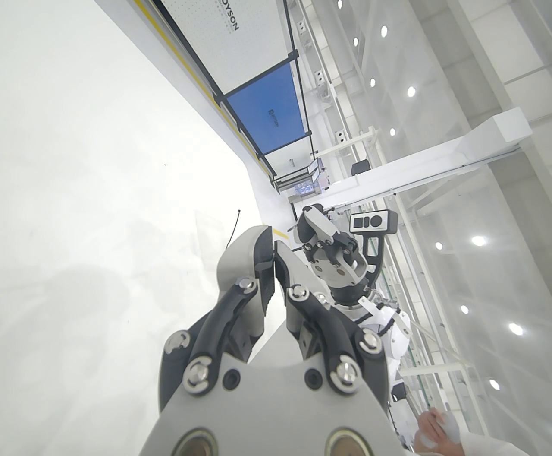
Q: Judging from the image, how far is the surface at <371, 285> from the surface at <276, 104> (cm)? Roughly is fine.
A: 270
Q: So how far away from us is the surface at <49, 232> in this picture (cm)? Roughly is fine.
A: 16
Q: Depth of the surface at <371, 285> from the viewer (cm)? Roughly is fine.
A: 28
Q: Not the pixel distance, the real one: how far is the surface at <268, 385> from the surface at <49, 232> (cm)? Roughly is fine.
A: 21
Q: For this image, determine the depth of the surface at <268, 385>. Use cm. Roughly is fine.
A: 6
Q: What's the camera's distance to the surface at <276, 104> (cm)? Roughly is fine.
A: 240
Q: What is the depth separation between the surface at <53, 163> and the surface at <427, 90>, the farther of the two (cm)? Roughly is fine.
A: 251
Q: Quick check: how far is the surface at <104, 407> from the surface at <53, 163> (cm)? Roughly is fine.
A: 22
